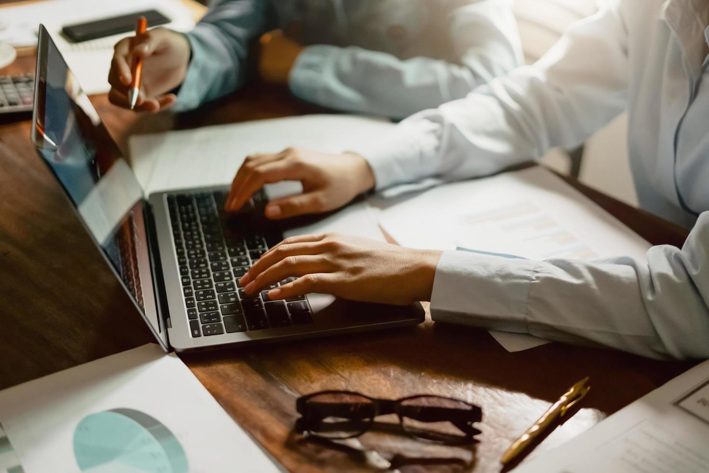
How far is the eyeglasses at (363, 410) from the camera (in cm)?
57.1
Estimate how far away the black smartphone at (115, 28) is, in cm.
131.7
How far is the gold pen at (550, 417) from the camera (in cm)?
58.4
